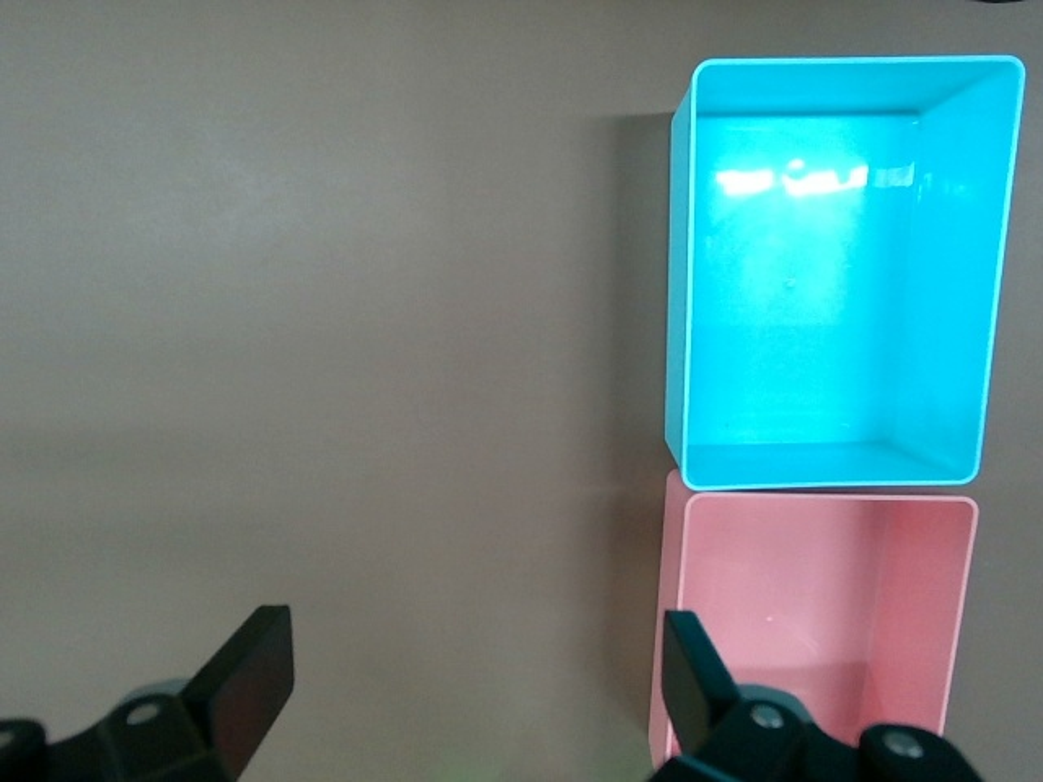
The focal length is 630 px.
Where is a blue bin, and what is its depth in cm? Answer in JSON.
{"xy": [841, 186], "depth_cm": 55.2}
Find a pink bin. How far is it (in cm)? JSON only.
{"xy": [827, 595], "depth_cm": 61.9}
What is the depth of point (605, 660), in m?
0.631
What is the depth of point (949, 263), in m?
0.512
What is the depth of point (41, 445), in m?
0.585
